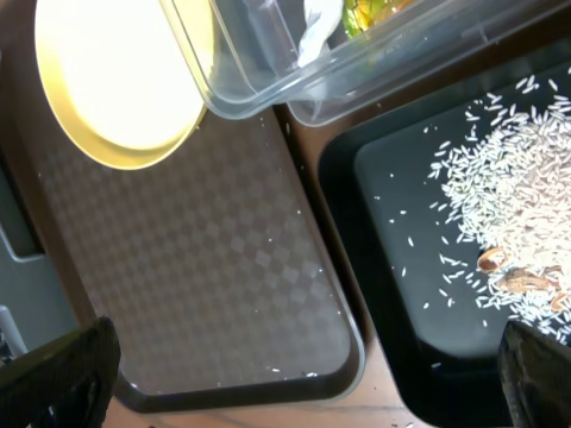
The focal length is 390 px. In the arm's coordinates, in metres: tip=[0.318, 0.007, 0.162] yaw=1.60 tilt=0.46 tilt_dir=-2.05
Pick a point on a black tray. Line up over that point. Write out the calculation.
Black tray: pixel (376, 159)
Going straight down, the gripper lands at: (409, 218)
Offset right in the picture ≈ -0.023 m
Offset up in the picture ≈ 0.036 m
Picture right, in the arm's axes = (cos(yaw), sin(yaw)) = (cos(1.60), sin(1.60)) = (-0.029, 1.000)
Picture up, in the arm's axes = (-sin(yaw), cos(yaw)) = (-1.000, -0.029)
Move = offset right × picture right + offset up × picture up = -0.023 × (-0.029, 1.000) + 0.036 × (-1.000, -0.029) = (-0.035, -0.024) m
New position = tip + move = (0.318, 0.007) + (-0.035, -0.024) = (0.283, -0.017) m
Length of the move = √((-0.035)² + (-0.024)²) = 0.042 m
Lined up to begin with (within 0.02 m)? 0.042 ≥ 0.02, so no
